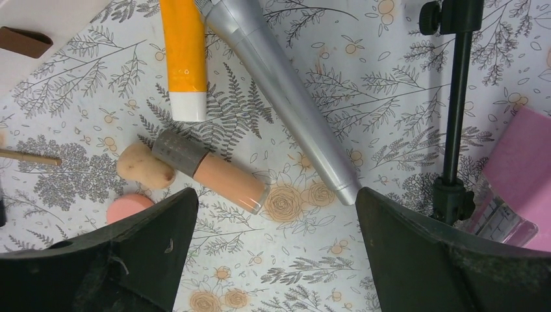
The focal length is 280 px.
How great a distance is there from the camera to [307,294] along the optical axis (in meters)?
0.33

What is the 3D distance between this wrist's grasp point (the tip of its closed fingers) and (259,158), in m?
0.14

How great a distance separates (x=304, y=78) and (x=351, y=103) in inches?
1.92

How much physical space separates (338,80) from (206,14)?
12.3cm

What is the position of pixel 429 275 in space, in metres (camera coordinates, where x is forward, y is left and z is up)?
(0.078, -0.042, -0.032)

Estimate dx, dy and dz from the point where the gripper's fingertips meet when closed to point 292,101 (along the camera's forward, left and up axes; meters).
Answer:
(0.083, -0.013, 0.066)

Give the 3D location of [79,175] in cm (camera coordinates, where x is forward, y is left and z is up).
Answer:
(31.3, 22.3, -1.9)

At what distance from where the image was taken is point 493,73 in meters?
0.24

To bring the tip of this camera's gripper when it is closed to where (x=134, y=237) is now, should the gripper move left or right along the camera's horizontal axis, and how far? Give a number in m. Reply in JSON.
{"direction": "left", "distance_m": 0.043}

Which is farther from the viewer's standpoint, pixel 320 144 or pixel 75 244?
pixel 320 144

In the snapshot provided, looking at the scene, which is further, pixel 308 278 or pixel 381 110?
pixel 308 278

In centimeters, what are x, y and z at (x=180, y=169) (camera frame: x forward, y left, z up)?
(26.7, 9.3, -1.0)

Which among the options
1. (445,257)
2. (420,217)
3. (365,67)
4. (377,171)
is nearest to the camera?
(445,257)

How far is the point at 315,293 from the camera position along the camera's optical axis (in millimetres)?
323

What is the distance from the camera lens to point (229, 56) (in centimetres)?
25.8

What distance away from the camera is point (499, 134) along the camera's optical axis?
0.25m

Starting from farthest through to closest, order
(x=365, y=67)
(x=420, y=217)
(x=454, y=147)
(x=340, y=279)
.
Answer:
(x=340, y=279) > (x=365, y=67) > (x=454, y=147) > (x=420, y=217)

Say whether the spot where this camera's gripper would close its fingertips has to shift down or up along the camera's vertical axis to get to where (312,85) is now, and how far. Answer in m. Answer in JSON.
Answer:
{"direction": "up", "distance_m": 0.086}

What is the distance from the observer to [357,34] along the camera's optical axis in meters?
0.24

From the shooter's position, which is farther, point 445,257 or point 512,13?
point 512,13

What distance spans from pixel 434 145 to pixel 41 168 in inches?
16.49

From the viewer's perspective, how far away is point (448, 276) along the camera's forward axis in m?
0.07

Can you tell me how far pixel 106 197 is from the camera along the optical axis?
317mm

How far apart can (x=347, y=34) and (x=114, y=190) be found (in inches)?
11.51

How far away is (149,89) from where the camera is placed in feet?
0.90

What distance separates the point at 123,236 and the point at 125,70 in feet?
0.80

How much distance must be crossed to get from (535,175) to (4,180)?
51.6cm
